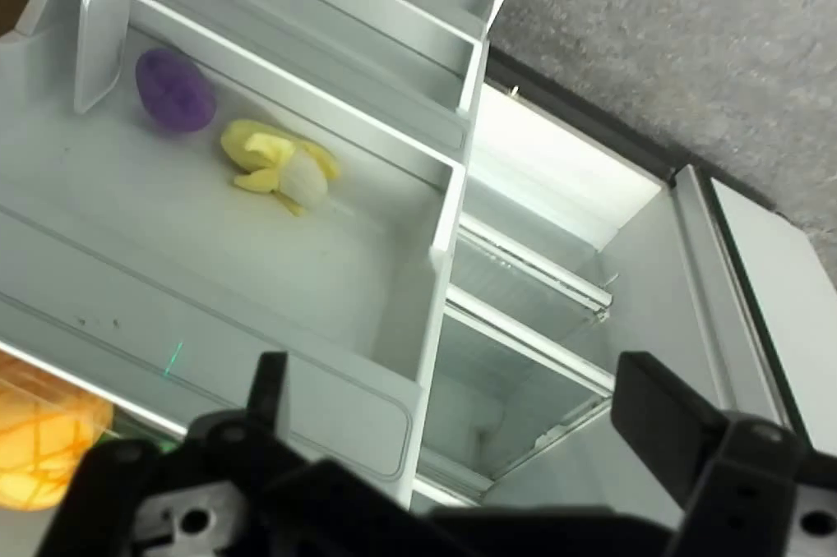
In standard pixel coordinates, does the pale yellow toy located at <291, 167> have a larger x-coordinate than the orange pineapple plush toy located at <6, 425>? yes
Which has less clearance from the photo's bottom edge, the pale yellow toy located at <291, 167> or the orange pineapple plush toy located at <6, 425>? the orange pineapple plush toy
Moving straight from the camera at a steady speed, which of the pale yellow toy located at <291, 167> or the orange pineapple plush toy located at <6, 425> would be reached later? the pale yellow toy
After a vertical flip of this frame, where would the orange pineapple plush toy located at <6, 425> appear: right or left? left
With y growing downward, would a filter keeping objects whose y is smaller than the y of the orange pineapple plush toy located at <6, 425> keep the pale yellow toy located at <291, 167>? yes
